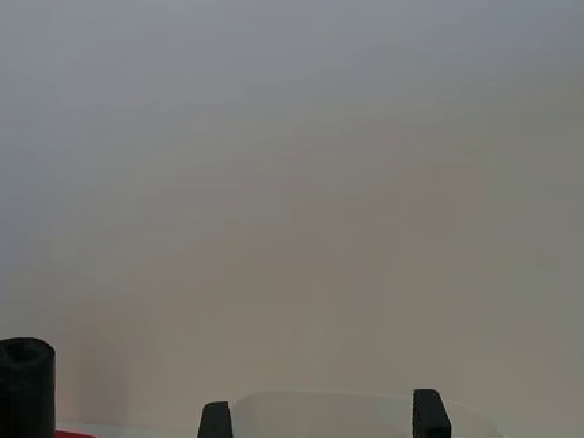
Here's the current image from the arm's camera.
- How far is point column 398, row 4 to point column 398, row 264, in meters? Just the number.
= 0.197
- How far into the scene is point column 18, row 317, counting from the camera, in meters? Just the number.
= 0.502
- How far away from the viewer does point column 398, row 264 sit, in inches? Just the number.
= 17.3
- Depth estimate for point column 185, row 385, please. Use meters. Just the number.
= 0.506
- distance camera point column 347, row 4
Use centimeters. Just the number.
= 38.0
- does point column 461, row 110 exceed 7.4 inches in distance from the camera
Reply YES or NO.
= YES
